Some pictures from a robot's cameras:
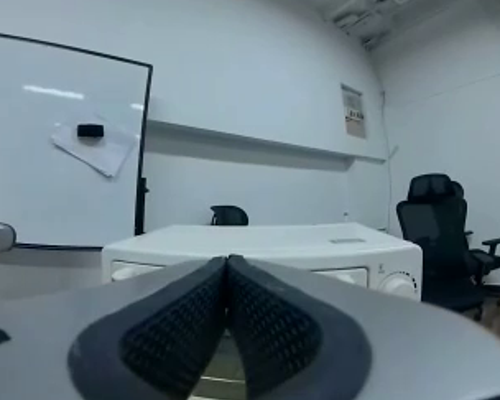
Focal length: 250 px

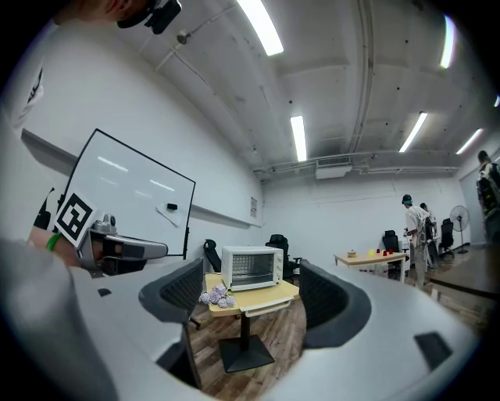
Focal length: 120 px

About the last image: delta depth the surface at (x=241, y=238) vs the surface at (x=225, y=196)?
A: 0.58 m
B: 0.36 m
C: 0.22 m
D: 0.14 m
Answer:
A: 0.58 m
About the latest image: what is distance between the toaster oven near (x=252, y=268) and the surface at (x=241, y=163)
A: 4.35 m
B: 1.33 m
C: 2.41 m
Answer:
C: 2.41 m
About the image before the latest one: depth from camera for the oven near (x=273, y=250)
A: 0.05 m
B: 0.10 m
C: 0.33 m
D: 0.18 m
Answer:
C: 0.33 m
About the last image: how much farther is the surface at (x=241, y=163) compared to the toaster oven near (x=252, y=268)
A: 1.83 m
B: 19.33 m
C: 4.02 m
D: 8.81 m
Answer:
A: 1.83 m
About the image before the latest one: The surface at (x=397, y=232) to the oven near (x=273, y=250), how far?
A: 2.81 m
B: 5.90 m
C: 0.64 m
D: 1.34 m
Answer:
A: 2.81 m
